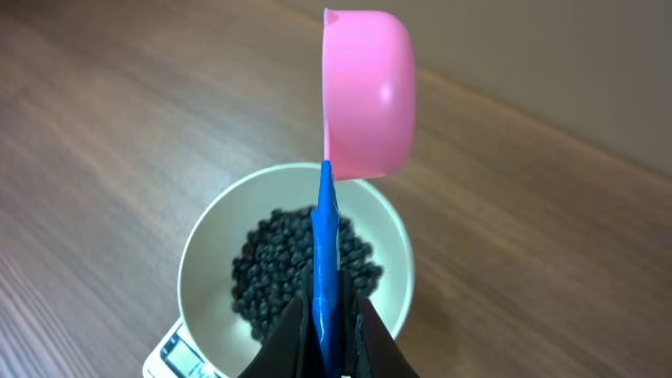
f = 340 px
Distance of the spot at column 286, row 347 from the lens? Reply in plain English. The depth of the spot at column 286, row 347 is 6.5 cm.
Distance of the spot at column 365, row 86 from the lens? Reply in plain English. The depth of the spot at column 365, row 86 is 12.0 cm.
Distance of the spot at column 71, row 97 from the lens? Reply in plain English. The depth of the spot at column 71, row 97 is 48.5 cm.
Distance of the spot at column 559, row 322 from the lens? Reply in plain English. The depth of the spot at column 559, row 322 is 30.8 cm.
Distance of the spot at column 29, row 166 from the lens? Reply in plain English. The depth of the spot at column 29, row 166 is 43.0 cm.
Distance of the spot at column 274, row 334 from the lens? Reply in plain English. The depth of the spot at column 274, row 334 is 7.0 cm.
